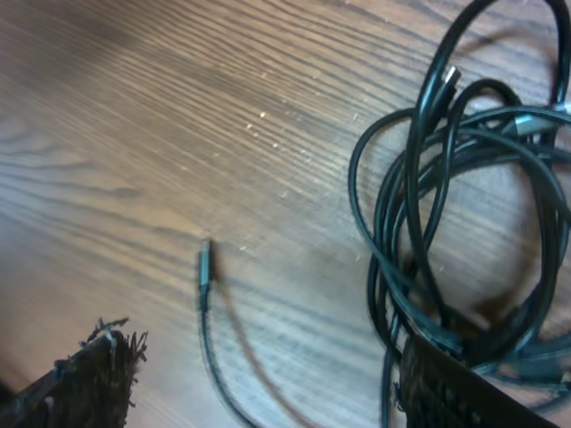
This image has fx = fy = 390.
### Of point x=152, y=186 and point x=365, y=114, which sits deeper in the scene?
point x=152, y=186

### what's the real distance point x=521, y=394 to point x=415, y=37
Report lengths in centimeters.
18.5

### Please give distance of point x=483, y=67 from point x=152, y=186. Report lengths in centimeters.
20.1

### quick q: point x=296, y=142 farther from cam than point x=483, y=67? Write 1 for yes and 0 for no.
1

### How far off is point x=415, y=37 from whoever took this picture in centimeters?
19.7

### How far apart, point to point, are point x=365, y=114 and point x=296, y=142 in centimeters?
4.0

### Is the gap between the camera and point x=485, y=241 smaller than 9.7 cm? Write 1 for yes and 0 for no.
0

### Point x=521, y=394 — depth in centimeters?
19.3

